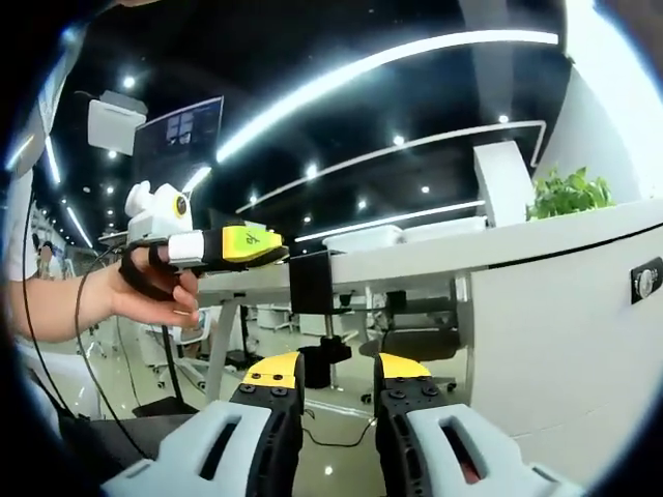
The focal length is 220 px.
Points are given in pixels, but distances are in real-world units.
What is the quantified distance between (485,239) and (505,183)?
10.845 ft

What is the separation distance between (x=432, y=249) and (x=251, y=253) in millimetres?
141

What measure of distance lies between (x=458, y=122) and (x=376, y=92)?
134.2cm

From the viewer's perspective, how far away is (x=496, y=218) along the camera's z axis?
2.415 metres

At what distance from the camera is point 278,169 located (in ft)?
11.853

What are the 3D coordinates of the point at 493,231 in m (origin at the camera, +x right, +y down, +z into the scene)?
(0.104, -0.013, 0.124)

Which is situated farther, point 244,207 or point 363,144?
point 244,207

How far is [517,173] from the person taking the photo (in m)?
2.278

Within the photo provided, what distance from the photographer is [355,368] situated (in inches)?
66.94

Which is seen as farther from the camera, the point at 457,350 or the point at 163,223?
the point at 457,350

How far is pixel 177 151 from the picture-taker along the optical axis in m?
0.746

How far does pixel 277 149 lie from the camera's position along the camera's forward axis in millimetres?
3124

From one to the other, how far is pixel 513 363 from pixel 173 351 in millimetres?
1901

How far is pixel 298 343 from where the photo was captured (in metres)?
2.596

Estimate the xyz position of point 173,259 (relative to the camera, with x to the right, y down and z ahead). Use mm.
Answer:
(-148, 8, 149)

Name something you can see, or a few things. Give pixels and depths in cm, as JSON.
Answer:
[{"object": "black block", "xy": [311, 282], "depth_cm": 19.1}]

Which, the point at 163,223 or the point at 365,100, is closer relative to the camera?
the point at 163,223

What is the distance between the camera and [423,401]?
0.060 meters
